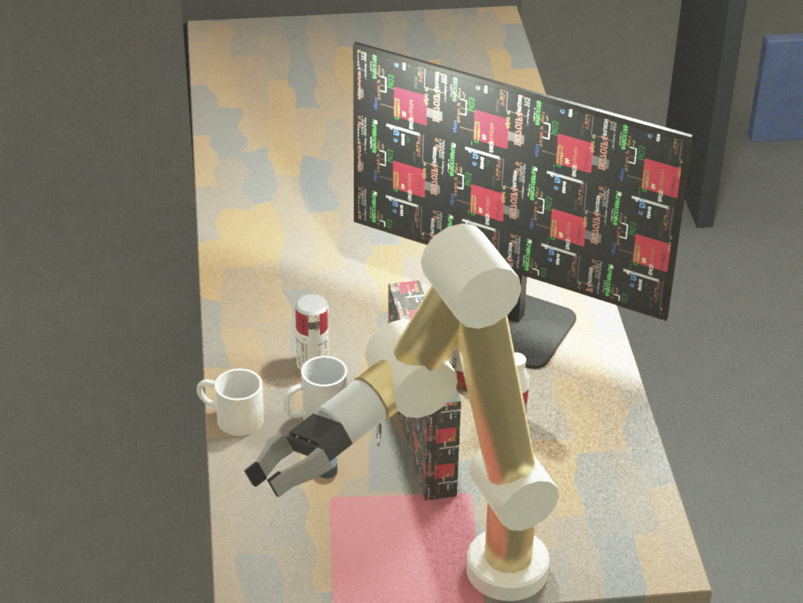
**Question:** how far the monitor at [521, 185] from the can at [311, 328]
Use centimeters.
**Answer:** 41 cm

**Question:** How long is the can at [311, 328] in actual size? Use centimeters.
**Answer:** 10 cm

**Question:** What's the z-distance of the monitor from the camera? Use centimeters.
**Answer:** 284 cm

